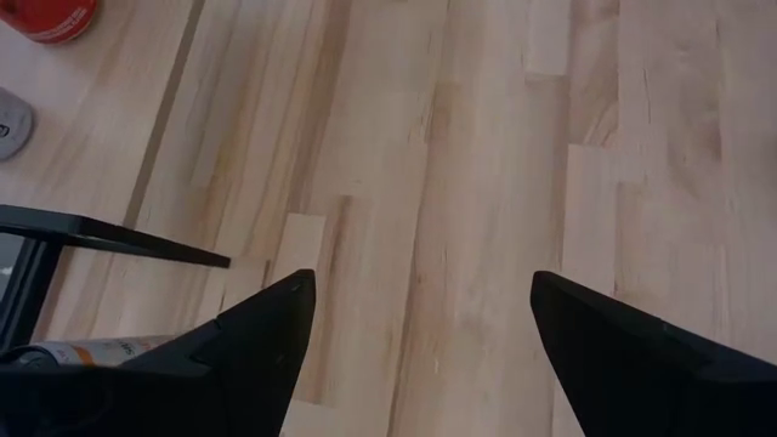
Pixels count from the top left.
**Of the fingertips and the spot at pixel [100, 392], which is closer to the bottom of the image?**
the spot at pixel [100, 392]

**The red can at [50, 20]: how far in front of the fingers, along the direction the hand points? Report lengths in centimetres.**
22.2 centimetres

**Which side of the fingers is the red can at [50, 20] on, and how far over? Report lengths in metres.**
0.261 metres to the left

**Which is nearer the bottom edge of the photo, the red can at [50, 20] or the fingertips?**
the fingertips

